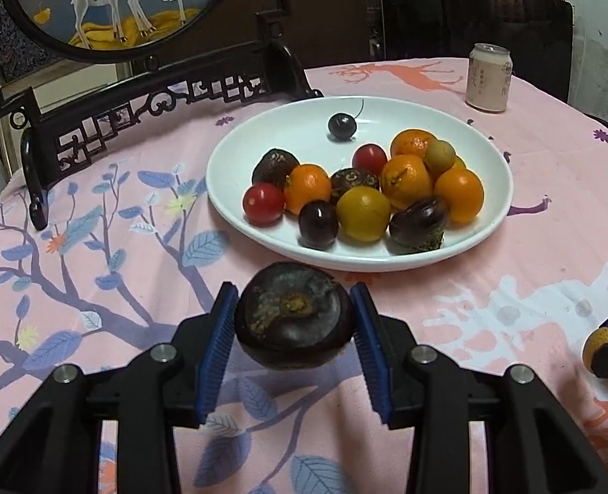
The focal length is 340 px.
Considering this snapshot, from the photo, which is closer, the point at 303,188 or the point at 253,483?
the point at 253,483

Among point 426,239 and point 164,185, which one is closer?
point 426,239

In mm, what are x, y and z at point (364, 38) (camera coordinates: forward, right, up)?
(988, 217, 707)

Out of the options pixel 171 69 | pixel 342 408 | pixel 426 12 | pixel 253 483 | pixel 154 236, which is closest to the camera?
pixel 253 483

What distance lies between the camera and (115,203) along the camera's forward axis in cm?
29.2

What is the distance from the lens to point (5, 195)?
0.32 m

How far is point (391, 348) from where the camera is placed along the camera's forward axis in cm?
8.7

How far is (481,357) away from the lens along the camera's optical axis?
0.17 meters

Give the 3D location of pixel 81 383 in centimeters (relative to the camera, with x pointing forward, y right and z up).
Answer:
(6.4, -5.3, -3.5)

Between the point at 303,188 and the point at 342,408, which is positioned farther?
the point at 303,188

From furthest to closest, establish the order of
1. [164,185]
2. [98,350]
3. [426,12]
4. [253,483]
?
[426,12] > [164,185] > [98,350] > [253,483]

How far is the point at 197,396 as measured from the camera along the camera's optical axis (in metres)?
0.07

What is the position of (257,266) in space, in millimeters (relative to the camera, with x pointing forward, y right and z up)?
(226, -31, -14)

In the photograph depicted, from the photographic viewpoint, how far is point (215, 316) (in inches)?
3.93

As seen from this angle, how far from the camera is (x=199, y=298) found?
0.21 metres

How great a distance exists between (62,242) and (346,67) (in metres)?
0.53

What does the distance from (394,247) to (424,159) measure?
6.8 cm

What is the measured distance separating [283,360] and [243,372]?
76mm

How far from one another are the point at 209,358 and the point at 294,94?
1.377 feet

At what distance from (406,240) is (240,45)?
1.135 feet

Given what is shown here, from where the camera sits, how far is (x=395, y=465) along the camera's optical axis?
13.3 centimetres

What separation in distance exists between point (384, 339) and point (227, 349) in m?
0.05

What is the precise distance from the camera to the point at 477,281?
0.20 meters
